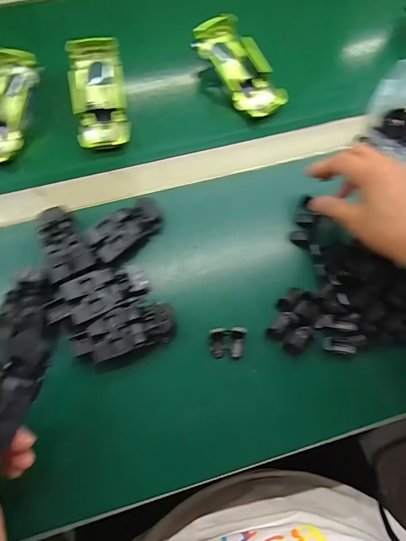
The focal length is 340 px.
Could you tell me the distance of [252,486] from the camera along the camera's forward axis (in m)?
0.389

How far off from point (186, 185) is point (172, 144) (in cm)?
6.9

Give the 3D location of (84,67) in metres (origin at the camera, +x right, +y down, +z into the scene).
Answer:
(-0.149, -0.255, 0.431)

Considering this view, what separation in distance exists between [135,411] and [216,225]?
22.0 centimetres

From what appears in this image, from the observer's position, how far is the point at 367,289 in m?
0.348

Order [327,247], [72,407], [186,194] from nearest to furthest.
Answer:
[72,407]
[327,247]
[186,194]

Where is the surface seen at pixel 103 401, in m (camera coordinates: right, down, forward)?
(-0.099, 0.130, 0.341)

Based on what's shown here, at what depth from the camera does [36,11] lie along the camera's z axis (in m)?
0.912

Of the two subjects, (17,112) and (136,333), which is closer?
(136,333)

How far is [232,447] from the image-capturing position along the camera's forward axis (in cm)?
35.9

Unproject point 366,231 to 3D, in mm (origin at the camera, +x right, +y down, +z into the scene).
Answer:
(142, -34, 297)

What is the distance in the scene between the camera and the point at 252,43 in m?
0.432

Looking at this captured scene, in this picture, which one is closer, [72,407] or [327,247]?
[72,407]

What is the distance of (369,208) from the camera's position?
0.297m

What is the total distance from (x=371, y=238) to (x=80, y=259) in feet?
0.906

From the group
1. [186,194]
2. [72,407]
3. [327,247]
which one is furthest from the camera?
[186,194]

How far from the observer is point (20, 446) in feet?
0.848

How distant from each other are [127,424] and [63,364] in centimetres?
8.9

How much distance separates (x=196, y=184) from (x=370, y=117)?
232 millimetres

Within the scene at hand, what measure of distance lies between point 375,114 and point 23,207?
0.434 meters

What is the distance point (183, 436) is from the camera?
356mm

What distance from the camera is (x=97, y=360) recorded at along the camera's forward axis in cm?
32.0

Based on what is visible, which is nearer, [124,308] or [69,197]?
[124,308]
